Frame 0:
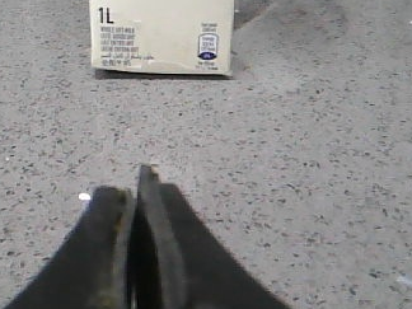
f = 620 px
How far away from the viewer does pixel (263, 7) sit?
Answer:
42.3 cm.
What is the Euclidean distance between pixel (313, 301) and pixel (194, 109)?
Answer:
The distance is about 12.3 cm.
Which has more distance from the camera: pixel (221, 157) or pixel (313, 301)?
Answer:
Pixel (221, 157) is the farther one.
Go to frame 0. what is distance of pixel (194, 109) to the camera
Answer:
About 30.0 cm from the camera.
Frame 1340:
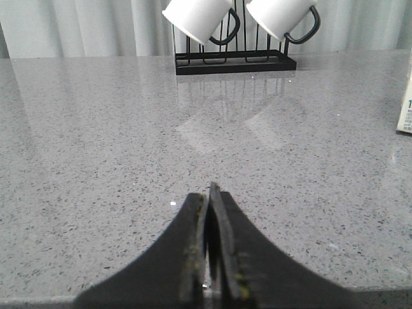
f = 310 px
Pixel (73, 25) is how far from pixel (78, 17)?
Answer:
Estimated: 2.4 cm.
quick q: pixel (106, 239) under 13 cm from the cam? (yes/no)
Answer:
no
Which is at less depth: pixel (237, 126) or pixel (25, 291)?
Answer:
Pixel (25, 291), by the look of it.
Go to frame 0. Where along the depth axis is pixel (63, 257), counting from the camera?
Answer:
About 8.9 cm from the camera.
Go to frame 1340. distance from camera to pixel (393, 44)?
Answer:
The camera is 75.8 cm from pixel (393, 44).
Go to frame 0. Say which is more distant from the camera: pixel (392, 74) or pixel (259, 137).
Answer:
Pixel (392, 74) is the farther one.
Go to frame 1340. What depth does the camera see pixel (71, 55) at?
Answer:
74.9 cm, roughly.
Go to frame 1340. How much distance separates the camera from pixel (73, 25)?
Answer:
Roughly 71.4 cm.
